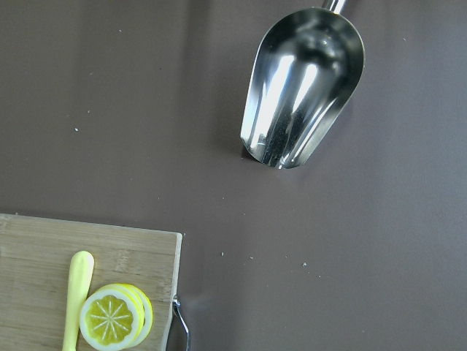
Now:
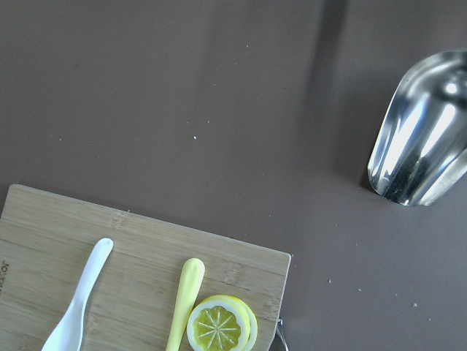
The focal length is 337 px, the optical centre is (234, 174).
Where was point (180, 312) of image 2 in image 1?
[72, 308]
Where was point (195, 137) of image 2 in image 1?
[77, 129]
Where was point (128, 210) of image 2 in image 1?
[14, 213]
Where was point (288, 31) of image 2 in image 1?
[158, 11]
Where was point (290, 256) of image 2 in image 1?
[181, 234]
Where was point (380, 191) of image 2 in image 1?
[259, 158]
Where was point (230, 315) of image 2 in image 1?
[122, 302]
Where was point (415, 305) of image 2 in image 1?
[304, 264]
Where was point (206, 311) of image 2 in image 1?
[97, 302]
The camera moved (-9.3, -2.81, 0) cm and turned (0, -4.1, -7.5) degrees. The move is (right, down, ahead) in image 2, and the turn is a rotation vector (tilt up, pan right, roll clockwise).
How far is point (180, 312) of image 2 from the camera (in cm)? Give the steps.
In image 1: (72, 308)
Lens distortion: small
Without the rotation = (72, 308) rotated by (0, 4.1, 7.5) degrees = (85, 284)
Parallax in x = 85 - 180 = -95 px
Pixels from centre = 85 - 234 = -149 px
Depth = (focal length · move right - pixels from centre · move ahead) / parallax = (337 · (-9.3) - (-149) · 0) / (-95) = (-3134.1 - 0) / (-95) = -3134.1 / (-95) = 33.0 cm
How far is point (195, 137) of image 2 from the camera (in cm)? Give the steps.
In image 1: (77, 129)
Lens distortion: small
Without the rotation = (77, 129) rotated by (0, 4.1, 7.5) degrees = (112, 112)
Parallax in x = 112 - 195 = -83 px
Pixels from centre = 112 - 234 = -122 px
Depth = (focal length · move right - pixels from centre · move ahead) / parallax = (337 · (-9.3) - (-122) · 0) / (-83) = (-3134.1 - 0) / (-83) = -3134.1 / (-83) = 37.8 cm
